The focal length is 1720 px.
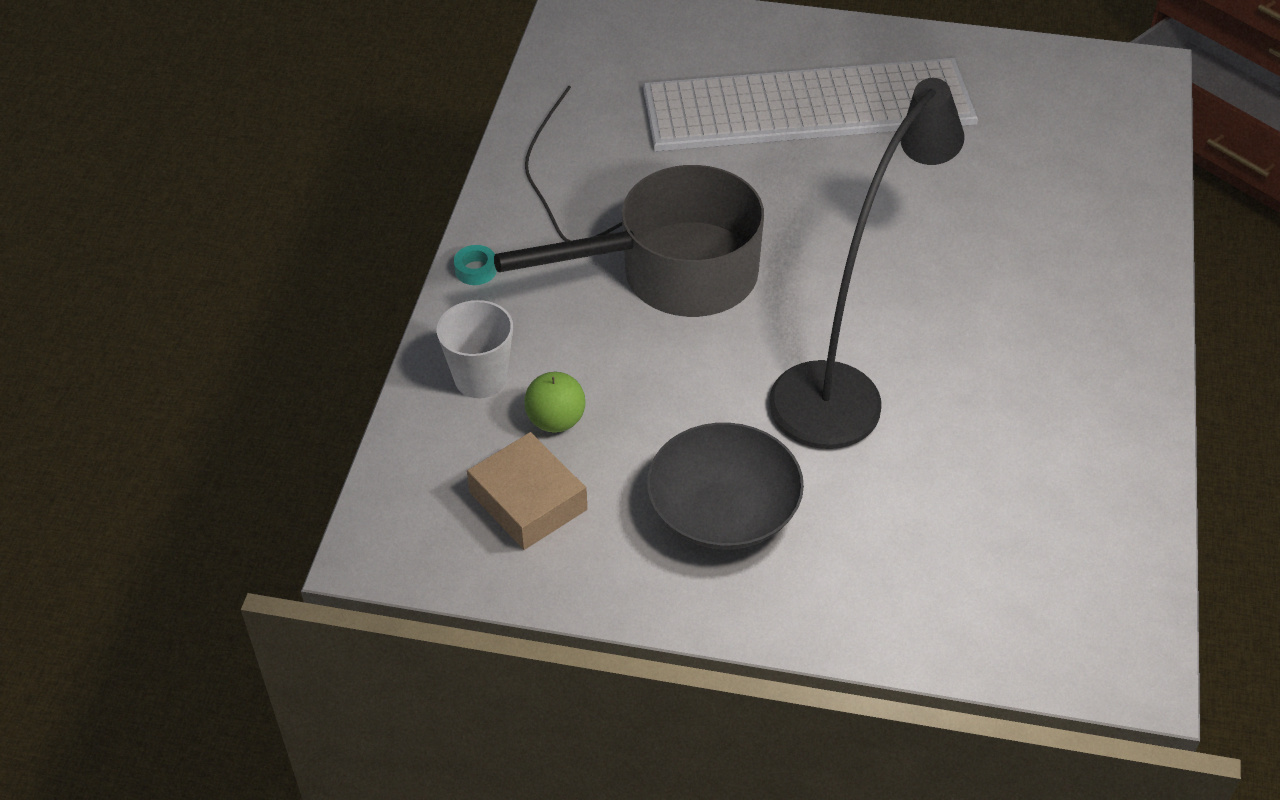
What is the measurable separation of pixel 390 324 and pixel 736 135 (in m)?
1.25

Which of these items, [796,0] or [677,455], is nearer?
[677,455]

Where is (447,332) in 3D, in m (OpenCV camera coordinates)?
(-0.221, -0.077, 1.973)

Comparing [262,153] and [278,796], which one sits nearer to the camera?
[278,796]

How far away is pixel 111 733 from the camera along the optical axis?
2.75m

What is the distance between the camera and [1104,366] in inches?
79.39

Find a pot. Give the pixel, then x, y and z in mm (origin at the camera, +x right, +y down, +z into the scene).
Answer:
(677,229), at (47, -215, 2170)

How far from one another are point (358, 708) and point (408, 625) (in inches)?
6.59

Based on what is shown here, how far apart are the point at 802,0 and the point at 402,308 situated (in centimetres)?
130.0

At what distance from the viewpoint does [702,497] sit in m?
1.89

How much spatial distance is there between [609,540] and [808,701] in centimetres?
34.2

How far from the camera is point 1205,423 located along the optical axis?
3157 millimetres

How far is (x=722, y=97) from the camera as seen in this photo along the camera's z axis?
7.624 feet

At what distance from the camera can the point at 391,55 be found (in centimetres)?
389.0

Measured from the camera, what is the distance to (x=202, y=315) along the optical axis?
336.0 cm

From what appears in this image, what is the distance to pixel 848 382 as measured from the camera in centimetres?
198.0

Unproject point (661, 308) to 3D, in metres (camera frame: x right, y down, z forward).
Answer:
(0.026, -0.110, 2.078)

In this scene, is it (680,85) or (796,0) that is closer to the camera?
(680,85)

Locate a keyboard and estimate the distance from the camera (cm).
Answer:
(793, 104), 230.8 cm
